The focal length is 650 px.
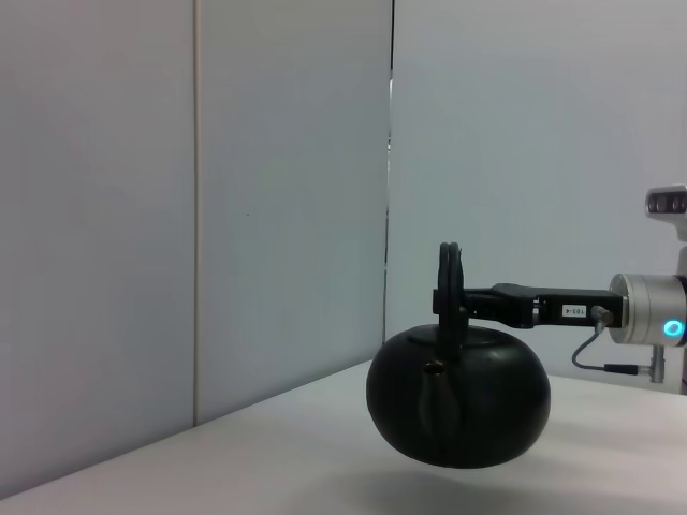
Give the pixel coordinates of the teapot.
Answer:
(461, 398)

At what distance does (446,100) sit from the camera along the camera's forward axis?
94.3 centimetres

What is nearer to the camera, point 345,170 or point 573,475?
point 573,475

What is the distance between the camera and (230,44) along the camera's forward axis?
0.671 meters

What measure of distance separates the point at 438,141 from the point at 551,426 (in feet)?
1.476

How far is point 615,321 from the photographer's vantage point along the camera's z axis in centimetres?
49.0

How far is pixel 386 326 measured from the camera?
102.1 cm

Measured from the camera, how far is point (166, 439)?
62.5cm

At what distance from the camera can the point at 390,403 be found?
450mm

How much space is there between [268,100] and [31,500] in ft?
1.497

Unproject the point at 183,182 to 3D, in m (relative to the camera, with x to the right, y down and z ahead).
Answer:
(-0.147, -0.074, 0.628)

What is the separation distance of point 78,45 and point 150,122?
9.0cm

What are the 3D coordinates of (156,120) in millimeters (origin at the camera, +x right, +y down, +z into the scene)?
(-163, -127, 595)

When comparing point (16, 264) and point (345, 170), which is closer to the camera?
point (16, 264)

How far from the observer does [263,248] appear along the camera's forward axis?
0.742 meters

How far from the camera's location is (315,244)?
2.727 feet

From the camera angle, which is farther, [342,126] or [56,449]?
[342,126]

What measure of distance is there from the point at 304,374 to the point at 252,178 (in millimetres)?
268
